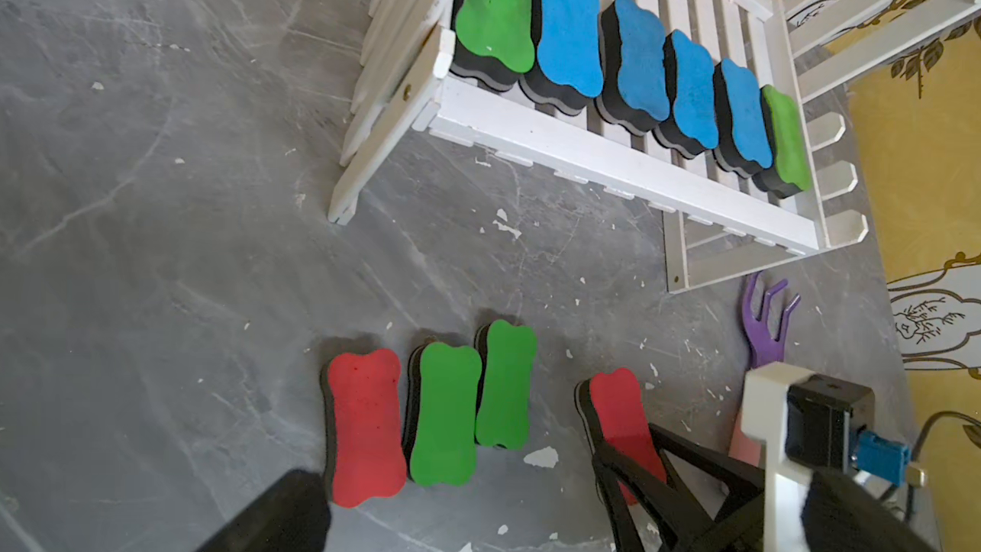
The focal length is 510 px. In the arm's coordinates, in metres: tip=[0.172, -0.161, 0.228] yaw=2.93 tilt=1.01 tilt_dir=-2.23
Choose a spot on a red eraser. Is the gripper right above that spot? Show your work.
Red eraser: at (363, 401)
Where the gripper would land: (313, 464)
Offset right in the image ≈ 0.016 m
Offset up in the image ≈ 0.029 m
Image right, in the arm's axes = (cos(yaw), sin(yaw)) = (cos(2.93), sin(2.93)) = (-0.978, 0.210)
Image up, in the arm's axes = (-sin(yaw), cos(yaw)) = (-0.210, -0.978)
Move = offset right * image right + offset up * image up = 0.016 * (-0.978, 0.210) + 0.029 * (-0.210, -0.978) = (-0.022, -0.025) m
Goal = tip + move = (0.172, -0.161) + (-0.022, -0.025) = (0.150, -0.186) m
Length of the move = sqrt((-0.022)^2 + (-0.025)^2) = 0.033 m
Lined up (within 0.02 m)? 0.033 >= 0.02, so no
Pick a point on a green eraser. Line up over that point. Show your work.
Green eraser: at (505, 343)
Where the gripper would land: (313, 464)
Offset right in the image ≈ 0.102 m
Offset up in the image ≈ 0.065 m
Image right, in the arm's axes = (cos(yaw), sin(yaw)) = (cos(2.93), sin(2.93)) = (-0.978, 0.210)
Image up, in the arm's axes = (-sin(yaw), cos(yaw)) = (-0.210, -0.978)
Move = offset right * image right + offset up * image up = 0.102 * (-0.978, 0.210) + 0.065 * (-0.210, -0.978) = (-0.113, -0.042) m
Goal = tip + move = (0.172, -0.161) + (-0.113, -0.042) = (0.059, -0.203) m
Length of the move = sqrt((-0.113)^2 + (-0.042)^2) = 0.121 m
Lined up already (within 0.02 m)? 0.121 >= 0.02, so no
